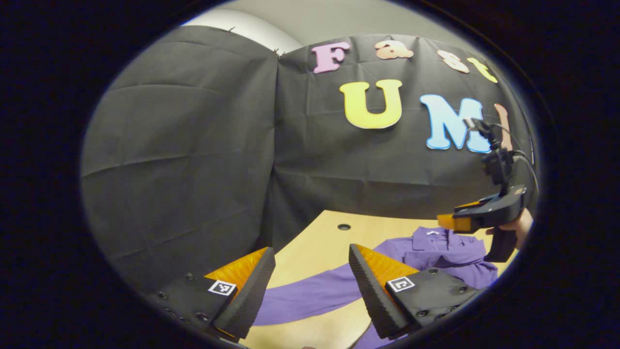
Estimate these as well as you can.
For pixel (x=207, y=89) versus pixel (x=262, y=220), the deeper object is pixel (x=262, y=220).
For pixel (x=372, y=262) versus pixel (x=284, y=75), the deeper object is pixel (x=284, y=75).
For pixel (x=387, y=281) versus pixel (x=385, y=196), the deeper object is pixel (x=385, y=196).
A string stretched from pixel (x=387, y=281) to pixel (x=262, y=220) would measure 1113 mm.
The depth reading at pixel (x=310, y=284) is 298 mm.
